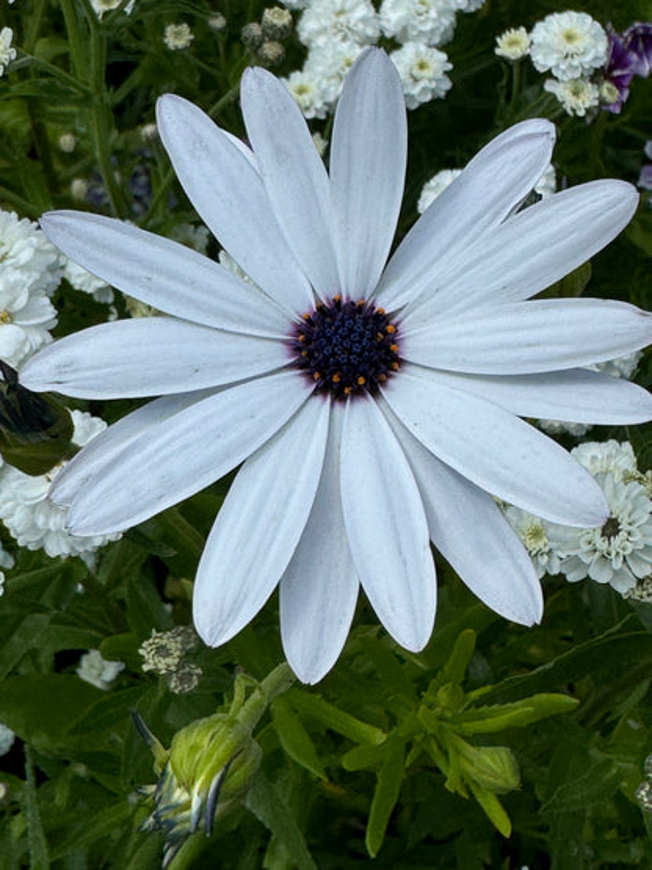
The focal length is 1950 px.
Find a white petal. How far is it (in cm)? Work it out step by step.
Position in the image: (318, 576)
Edges: (309, 682), (337, 403)
Apparent span = √((337 − 309)² + (682 − 403)²) = 280 px
Physical span ≈ 3.2 cm
Depth = focal length × physical span ÷ apparent span = 1950 × 3.2 ÷ 280 = 22.3 cm
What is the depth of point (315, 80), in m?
0.314
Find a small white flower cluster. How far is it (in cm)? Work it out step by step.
Position in the image: (561, 55)
Edges: (519, 27), (599, 90)
Apparent span = √((599 − 519)² + (90 − 27)²) = 102 px
Physical span ≈ 1.6 cm
Depth = focal length × physical span ÷ apparent span = 1950 × 1.6 ÷ 102 = 30.6 cm
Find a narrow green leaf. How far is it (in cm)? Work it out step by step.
Position in the image: (384, 797)
Edges: (370, 855), (398, 740)
Apparent span = √((398 − 370)² + (855 − 740)²) = 118 px
Physical span ≈ 1.5 cm
Depth = focal length × physical span ÷ apparent span = 1950 × 1.5 ÷ 118 = 24.8 cm
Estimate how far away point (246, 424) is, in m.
0.227
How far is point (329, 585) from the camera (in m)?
0.222
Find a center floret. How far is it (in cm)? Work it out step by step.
Position in the image: (345, 347)
Edges: (292, 337), (397, 356)
Apparent span = √((397 − 292)² + (356 − 337)²) = 107 px
Physical span ≈ 1.3 cm
Depth = focal length × physical span ÷ apparent span = 1950 × 1.3 ÷ 107 = 23.7 cm
